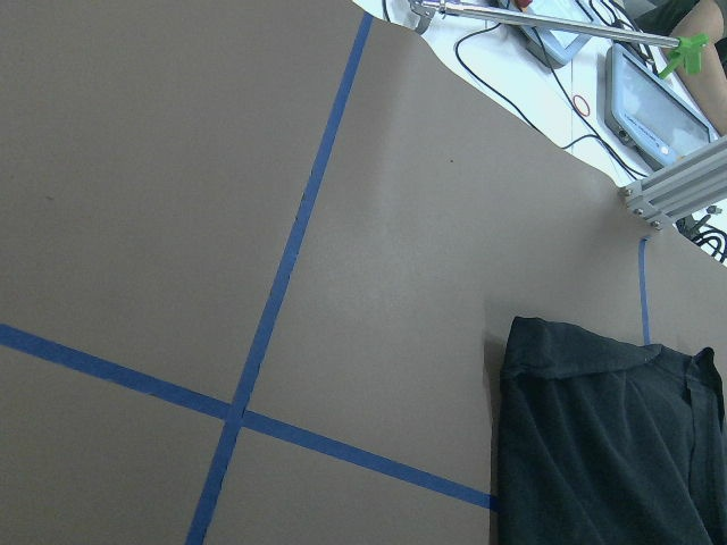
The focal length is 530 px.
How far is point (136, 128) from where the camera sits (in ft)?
1.127

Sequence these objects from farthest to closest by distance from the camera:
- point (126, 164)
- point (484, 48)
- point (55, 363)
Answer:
point (484, 48), point (126, 164), point (55, 363)

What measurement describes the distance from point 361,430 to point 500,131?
35.6 centimetres

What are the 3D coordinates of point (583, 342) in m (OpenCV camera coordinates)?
(0.195, 0.059, 0.470)

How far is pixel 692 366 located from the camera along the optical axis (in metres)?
0.583

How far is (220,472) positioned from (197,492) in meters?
0.016

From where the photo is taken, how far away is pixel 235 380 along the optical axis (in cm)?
32.0

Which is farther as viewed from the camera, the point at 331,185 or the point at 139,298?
the point at 331,185

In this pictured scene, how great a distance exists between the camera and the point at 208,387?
31.0cm

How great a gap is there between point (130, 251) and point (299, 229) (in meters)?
0.116

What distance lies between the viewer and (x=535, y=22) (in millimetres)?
817

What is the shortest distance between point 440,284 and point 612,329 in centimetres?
22.1

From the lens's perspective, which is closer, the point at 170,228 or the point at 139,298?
the point at 139,298

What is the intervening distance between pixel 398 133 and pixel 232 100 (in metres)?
0.152

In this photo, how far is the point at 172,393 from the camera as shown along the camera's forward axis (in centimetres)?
29.8

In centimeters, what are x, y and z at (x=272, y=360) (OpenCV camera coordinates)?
(-5.8, 5.4, 33.6)

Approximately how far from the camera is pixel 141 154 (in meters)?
0.339

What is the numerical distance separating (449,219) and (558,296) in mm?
138

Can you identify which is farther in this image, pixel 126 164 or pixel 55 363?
pixel 126 164

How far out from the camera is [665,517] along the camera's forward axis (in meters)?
0.446

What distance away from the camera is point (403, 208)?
17.43 inches

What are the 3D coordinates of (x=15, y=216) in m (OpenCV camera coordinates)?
(-0.191, -0.033, 0.288)

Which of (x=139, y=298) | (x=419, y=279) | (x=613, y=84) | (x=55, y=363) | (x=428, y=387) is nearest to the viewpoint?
(x=55, y=363)
